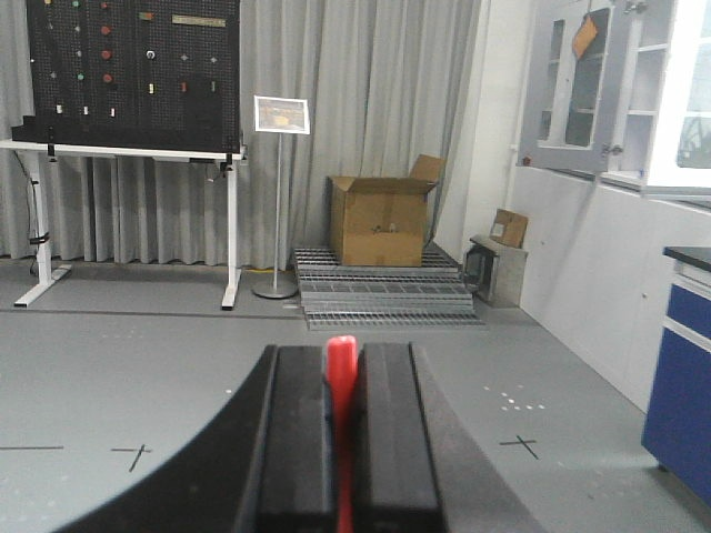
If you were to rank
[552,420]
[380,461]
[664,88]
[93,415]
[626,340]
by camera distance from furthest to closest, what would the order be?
[626,340] → [552,420] → [93,415] → [664,88] → [380,461]

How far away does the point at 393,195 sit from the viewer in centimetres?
308.1

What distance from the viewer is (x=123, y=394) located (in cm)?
205.0

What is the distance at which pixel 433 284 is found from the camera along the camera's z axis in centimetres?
312.1

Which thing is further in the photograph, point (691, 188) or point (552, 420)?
point (552, 420)

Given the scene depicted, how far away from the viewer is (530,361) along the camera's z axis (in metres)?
2.567

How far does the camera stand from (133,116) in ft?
8.799

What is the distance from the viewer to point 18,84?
317.2 centimetres

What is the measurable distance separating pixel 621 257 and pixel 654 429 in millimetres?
829

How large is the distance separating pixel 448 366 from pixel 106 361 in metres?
1.458

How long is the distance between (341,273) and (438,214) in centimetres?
96.7

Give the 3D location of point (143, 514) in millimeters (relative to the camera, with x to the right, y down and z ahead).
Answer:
(-23, 32, 65)

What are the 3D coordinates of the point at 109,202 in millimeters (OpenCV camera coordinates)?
(-1439, -239, 3389)

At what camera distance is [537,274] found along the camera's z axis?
311.3 centimetres

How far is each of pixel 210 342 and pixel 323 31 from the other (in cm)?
199.8

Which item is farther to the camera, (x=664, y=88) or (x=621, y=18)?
(x=621, y=18)

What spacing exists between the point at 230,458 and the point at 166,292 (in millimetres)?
3185

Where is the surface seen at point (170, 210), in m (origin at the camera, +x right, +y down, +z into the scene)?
(-1.085, -0.195, 3.444)

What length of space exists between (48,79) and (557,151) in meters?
2.384

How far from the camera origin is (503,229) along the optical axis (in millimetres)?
3265

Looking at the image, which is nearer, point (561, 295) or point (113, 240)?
point (561, 295)

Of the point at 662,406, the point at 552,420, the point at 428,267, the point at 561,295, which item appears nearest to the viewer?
the point at 662,406

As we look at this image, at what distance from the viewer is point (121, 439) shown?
1.787m
